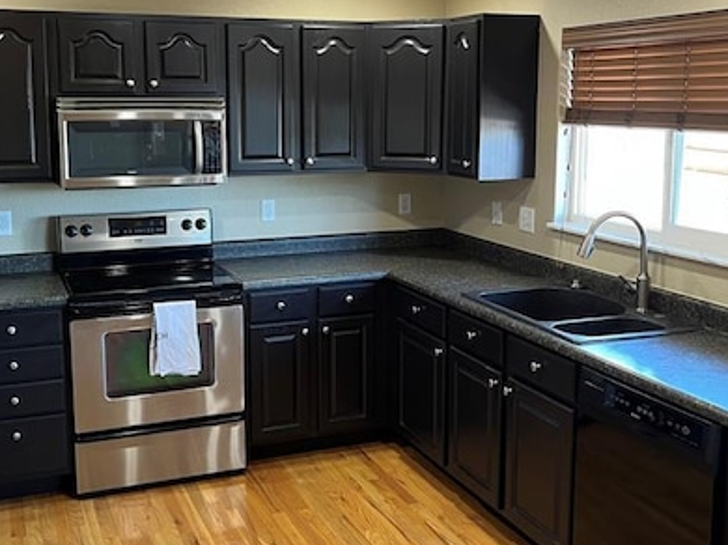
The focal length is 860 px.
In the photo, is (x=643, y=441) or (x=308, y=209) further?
(x=308, y=209)

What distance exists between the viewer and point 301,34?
4185 millimetres

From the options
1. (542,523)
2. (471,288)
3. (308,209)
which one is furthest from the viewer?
(308,209)

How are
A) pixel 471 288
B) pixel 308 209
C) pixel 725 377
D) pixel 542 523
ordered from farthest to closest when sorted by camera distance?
1. pixel 308 209
2. pixel 471 288
3. pixel 542 523
4. pixel 725 377

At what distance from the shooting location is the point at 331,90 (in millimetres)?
4290

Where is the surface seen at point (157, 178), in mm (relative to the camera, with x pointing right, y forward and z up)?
(-950, 3921, 434)

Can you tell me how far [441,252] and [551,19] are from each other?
1.44 metres

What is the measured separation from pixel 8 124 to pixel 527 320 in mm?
2349

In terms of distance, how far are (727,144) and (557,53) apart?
104 cm

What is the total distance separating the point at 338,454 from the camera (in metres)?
4.33

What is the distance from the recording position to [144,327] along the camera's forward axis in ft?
12.3

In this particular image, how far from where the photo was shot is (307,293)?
4096 mm

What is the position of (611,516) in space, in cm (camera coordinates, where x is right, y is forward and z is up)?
(79, 286, -78)

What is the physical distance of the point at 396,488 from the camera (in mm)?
3951

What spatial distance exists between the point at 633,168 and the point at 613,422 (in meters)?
1.24

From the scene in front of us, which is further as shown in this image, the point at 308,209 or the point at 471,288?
the point at 308,209

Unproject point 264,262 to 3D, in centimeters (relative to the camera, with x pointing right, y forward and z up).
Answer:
(-52, 443, 5)

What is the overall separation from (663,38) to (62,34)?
2.51m

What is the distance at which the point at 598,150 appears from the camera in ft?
12.4

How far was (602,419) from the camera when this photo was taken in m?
2.83

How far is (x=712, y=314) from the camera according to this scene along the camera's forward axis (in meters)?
3.13

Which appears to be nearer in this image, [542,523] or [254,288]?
[542,523]

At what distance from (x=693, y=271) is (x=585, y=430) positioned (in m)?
0.76
